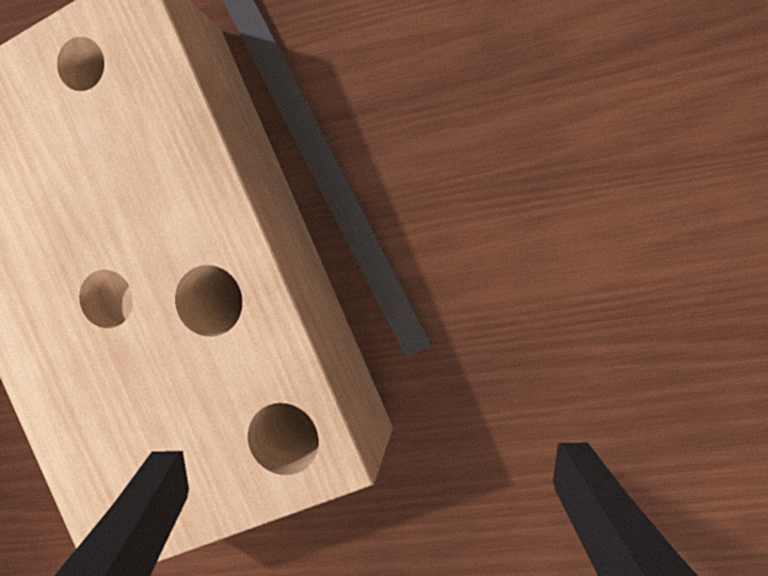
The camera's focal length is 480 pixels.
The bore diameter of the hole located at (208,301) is 20 mm.
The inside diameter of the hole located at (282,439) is 21 mm.
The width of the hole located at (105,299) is 17 mm.
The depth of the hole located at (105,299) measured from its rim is 8 mm.
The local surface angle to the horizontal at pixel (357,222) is 0 deg.
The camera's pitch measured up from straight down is 9 deg.
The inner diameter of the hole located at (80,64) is 15 mm.
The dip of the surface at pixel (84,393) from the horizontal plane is 0 deg.
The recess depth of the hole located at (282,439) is 37 mm.
